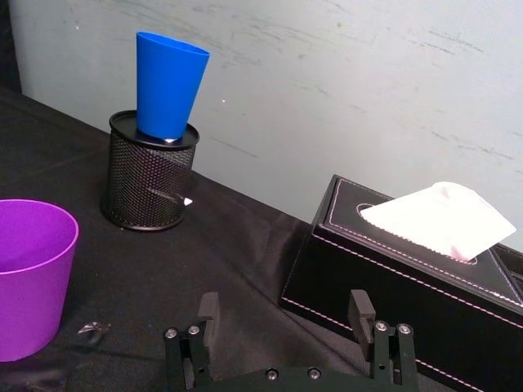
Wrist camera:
How wide is the blue cup at (172, 64), for grasping purposes? In centimeters, please. Leave out the unit.

5.0

If you stretched a string from the purple cup at (38, 232) straight to the blue cup at (172, 64), how long would it be? In centimeters, please. Leave out the unit.

15.8

Compare the depth of the purple cup at (38, 232) and the blue cup at (172, 64); which is closer to the camera?

purple cup

